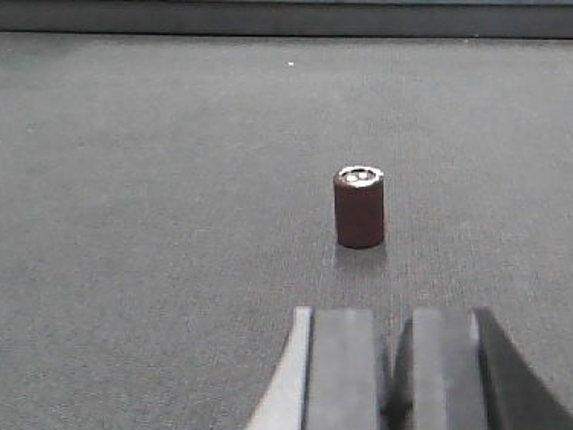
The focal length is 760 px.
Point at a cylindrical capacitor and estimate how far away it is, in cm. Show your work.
Location: (358, 205)
Edge pixels: (359, 166), (359, 248)
Size in pixels = 248 - 166 = 82 px
Real size ≈ 4.8 cm
Distance from the camera = focal length × real size / size in pixels = 760 × 4.8 / 82 = 44.5 cm
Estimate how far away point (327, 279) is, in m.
0.415
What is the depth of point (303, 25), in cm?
88.5
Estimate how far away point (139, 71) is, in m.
0.759
